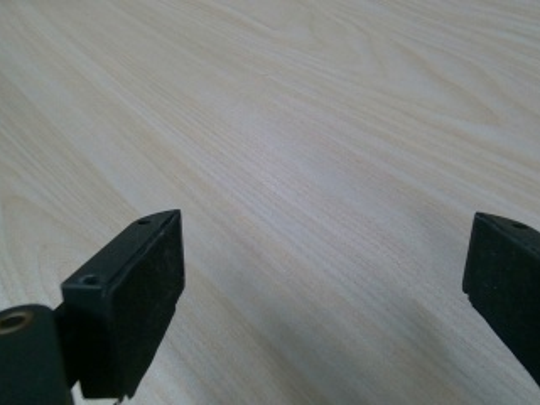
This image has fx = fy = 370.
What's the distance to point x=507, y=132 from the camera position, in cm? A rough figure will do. approximately 15 centimetres
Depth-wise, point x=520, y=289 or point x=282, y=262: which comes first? point x=520, y=289
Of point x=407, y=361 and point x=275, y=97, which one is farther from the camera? point x=275, y=97
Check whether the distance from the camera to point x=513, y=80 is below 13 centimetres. no
